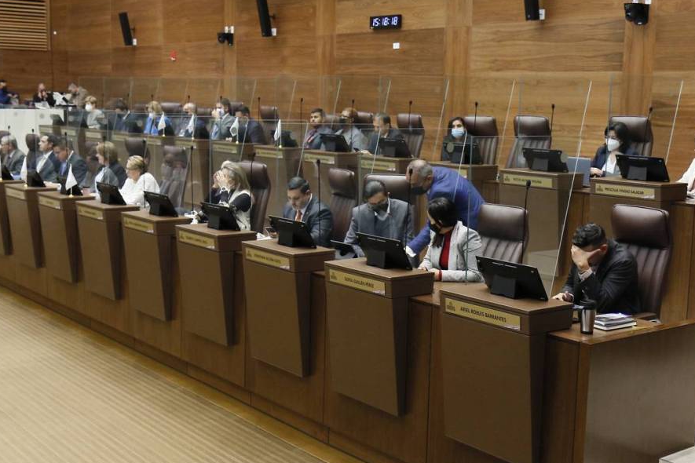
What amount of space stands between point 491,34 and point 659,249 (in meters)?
5.90

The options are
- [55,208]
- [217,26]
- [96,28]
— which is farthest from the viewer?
[96,28]

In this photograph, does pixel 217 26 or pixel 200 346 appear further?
pixel 217 26

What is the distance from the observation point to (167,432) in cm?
398

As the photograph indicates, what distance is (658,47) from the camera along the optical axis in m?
7.58

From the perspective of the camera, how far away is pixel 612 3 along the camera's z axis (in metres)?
7.90

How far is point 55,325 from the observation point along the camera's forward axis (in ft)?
19.2

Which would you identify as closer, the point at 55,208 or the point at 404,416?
the point at 404,416

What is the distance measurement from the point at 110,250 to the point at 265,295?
1575 millimetres

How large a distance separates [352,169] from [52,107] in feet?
30.5

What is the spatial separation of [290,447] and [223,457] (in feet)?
0.96

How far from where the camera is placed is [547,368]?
2.78m

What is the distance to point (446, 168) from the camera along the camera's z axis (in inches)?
203

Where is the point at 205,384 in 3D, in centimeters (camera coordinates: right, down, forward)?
(-75, 81, 465)

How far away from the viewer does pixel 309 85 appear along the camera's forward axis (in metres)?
10.9

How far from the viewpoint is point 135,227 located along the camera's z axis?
15.8 feet

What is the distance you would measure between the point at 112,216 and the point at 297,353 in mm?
1830

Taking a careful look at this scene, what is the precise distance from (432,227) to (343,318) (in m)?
0.62

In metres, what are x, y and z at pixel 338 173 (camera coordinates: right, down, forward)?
(-0.05, -0.34, 5.08)

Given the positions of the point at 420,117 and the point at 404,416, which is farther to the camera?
the point at 420,117

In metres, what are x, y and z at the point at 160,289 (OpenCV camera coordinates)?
(-0.99, 0.31, 4.68)

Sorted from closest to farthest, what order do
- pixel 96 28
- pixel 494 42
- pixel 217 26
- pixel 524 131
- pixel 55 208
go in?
pixel 55 208 < pixel 524 131 < pixel 494 42 < pixel 217 26 < pixel 96 28

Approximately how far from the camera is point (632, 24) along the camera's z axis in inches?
304
